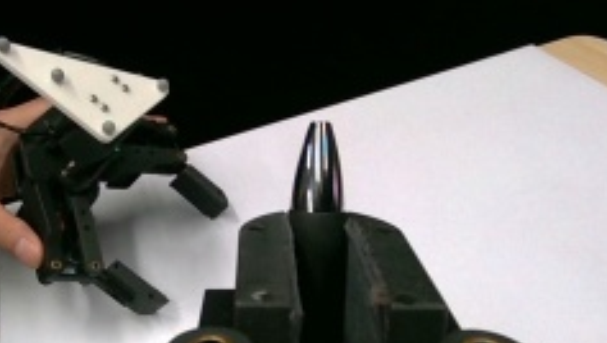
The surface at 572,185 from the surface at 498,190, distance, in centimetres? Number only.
4.9
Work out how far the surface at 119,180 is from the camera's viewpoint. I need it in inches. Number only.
14.8
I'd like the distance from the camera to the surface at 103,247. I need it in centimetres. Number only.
37.9
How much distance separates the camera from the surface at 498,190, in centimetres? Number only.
39.4
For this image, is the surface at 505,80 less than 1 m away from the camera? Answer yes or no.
yes
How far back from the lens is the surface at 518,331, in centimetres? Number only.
30.3
